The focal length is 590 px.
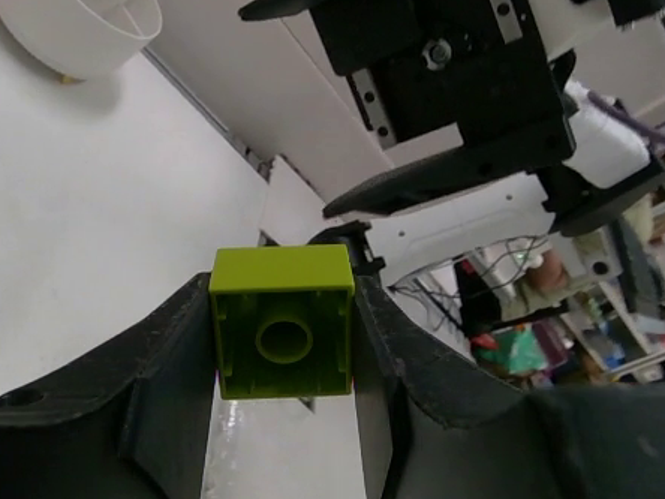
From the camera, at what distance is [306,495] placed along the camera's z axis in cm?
59.6

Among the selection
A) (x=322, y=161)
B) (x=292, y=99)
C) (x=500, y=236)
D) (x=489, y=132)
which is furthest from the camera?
(x=322, y=161)

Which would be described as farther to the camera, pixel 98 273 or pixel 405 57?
pixel 98 273

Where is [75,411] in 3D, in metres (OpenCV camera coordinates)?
(-0.029, 0.018, 0.065)

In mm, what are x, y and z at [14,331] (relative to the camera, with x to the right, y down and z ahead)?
(-229, 59, 412)

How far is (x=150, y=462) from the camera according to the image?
83 millimetres

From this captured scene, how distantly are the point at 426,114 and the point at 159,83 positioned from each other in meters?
0.515

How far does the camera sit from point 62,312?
1.486 feet

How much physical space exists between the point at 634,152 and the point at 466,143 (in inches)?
12.92

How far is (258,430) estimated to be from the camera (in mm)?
580

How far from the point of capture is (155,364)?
88mm

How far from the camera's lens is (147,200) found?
1.981ft

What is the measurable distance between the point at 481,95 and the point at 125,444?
0.262 meters

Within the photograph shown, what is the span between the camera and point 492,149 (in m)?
0.278

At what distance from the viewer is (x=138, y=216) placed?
1.907 feet

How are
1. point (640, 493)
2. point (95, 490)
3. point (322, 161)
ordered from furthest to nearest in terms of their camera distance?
point (322, 161) → point (95, 490) → point (640, 493)

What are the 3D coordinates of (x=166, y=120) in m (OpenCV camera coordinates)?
(-0.203, -0.158, 0.705)

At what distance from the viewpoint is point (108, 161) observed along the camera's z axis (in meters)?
0.580

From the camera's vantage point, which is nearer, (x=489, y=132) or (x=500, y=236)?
(x=489, y=132)

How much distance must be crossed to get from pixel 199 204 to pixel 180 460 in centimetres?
59.8

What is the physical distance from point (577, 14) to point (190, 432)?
262 mm

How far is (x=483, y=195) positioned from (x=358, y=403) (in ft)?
1.703

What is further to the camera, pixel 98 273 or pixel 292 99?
pixel 292 99
